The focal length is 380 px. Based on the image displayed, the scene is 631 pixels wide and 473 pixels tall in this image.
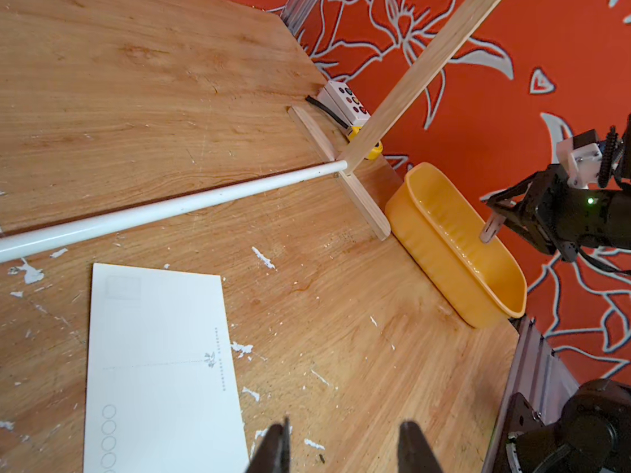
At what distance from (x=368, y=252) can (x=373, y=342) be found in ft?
0.396

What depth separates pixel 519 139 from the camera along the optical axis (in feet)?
2.026

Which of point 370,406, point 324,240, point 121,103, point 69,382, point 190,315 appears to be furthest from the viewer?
point 324,240

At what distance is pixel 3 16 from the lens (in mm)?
349

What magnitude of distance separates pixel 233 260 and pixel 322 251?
0.116m

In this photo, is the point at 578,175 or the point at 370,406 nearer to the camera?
the point at 370,406

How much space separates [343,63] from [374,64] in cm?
7.2

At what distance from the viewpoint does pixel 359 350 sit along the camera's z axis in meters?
0.381

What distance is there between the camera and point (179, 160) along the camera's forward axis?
0.381 metres

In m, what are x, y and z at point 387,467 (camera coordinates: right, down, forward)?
(0.063, 0.184, 0.326)

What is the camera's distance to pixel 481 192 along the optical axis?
67.7 centimetres

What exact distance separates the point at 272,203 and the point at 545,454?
1.251ft

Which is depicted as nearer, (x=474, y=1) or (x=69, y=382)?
(x=69, y=382)

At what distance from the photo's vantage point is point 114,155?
33.9 centimetres

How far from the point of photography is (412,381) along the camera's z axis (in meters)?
0.400

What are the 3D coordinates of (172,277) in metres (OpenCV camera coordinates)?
(-0.109, 0.030, 0.306)

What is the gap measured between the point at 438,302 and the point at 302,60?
46.9 cm

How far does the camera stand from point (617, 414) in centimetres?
33.1

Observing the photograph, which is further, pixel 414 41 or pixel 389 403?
pixel 414 41

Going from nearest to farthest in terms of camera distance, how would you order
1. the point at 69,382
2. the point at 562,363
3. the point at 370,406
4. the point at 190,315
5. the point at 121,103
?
the point at 69,382 → the point at 190,315 → the point at 370,406 → the point at 121,103 → the point at 562,363

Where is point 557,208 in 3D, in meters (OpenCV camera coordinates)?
(0.262, -0.028, 0.389)

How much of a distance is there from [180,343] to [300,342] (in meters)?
0.106

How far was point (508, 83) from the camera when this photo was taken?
60.7cm
